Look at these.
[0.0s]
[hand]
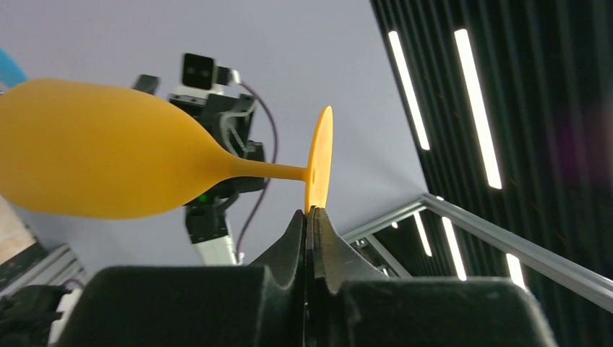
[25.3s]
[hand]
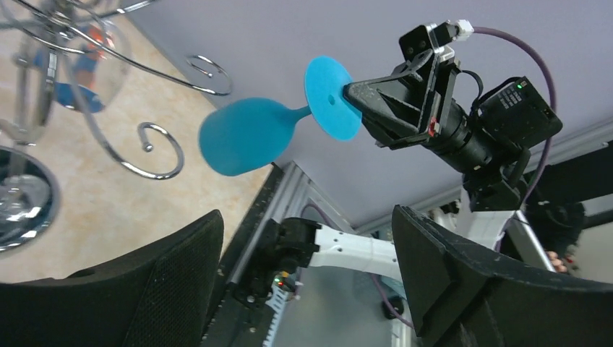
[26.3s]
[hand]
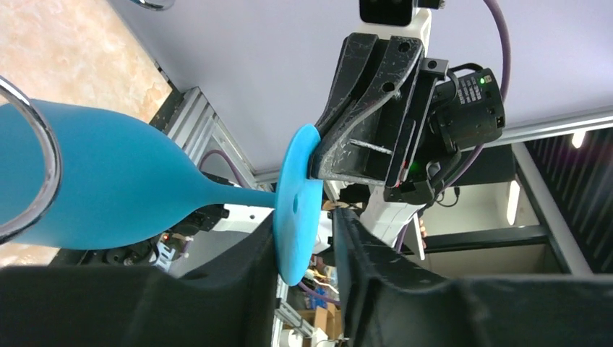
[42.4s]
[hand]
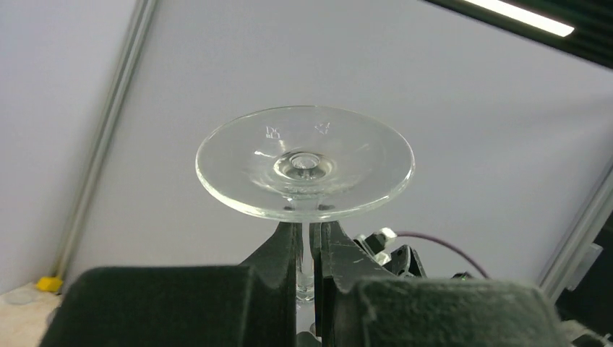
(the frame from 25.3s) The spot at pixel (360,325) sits seventy-nine centimetres from the camera.
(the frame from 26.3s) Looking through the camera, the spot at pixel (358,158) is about twenty centimetres away.
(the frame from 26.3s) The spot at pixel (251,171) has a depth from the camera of eighty-seven centimetres.
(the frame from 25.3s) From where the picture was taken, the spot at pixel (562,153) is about sixty-six centimetres away.
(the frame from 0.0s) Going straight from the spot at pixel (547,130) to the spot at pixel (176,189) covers two hundred fourteen centimetres.
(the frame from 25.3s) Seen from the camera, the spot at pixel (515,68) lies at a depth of sixty centimetres.
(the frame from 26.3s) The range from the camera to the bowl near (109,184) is fourteen centimetres.
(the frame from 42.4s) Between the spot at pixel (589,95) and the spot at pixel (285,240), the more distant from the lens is the spot at pixel (589,95).
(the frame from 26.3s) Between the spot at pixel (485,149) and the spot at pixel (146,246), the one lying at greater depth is the spot at pixel (485,149).
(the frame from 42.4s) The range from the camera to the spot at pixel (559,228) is sixty-two centimetres.
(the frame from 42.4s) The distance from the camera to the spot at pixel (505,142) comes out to sixty-two centimetres.
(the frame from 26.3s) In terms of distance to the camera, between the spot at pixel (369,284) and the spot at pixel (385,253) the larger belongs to the spot at pixel (385,253).
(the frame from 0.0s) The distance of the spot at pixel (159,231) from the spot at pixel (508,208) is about two hundred forty-four centimetres.
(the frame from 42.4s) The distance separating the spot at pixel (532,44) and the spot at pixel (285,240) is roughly seventy-one centimetres.
